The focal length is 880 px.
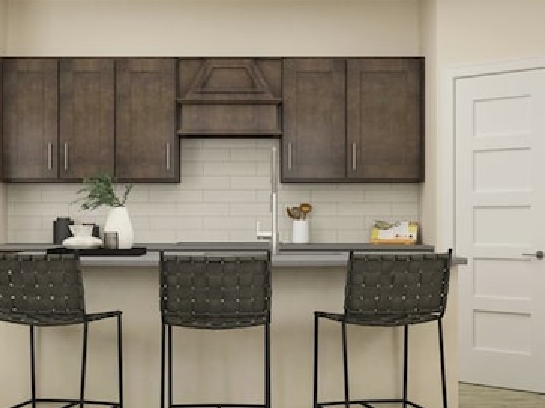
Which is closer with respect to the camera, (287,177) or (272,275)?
(272,275)

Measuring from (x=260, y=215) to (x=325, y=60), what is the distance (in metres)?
1.30

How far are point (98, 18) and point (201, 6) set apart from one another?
0.81 meters

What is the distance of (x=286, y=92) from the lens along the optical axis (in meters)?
6.64

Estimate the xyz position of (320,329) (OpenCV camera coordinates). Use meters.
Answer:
(0.24, 0.63, 4.39)

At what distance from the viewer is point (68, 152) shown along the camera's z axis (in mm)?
6583

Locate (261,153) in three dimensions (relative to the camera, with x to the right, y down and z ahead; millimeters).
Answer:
(-84, -396, 6942)

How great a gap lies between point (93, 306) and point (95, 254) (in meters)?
0.26

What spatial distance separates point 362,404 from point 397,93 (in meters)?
3.05

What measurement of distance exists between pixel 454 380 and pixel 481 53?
2.53m

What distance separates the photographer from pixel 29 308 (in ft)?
12.6

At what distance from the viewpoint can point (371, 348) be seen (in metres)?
4.40

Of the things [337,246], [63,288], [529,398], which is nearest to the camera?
[63,288]

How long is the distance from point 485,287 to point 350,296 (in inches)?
91.5

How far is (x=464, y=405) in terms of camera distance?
17.4 ft

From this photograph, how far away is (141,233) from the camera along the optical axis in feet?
22.7

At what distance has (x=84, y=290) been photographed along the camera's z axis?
434 cm

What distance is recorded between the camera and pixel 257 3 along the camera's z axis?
6.87 metres

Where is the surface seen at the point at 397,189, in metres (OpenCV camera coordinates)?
(0.97, -0.11, 6.94)

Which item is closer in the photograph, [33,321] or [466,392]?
[33,321]

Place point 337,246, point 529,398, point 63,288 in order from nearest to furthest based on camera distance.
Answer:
point 63,288, point 529,398, point 337,246

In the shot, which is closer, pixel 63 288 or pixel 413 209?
pixel 63 288

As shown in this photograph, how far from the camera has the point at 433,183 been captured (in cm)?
634
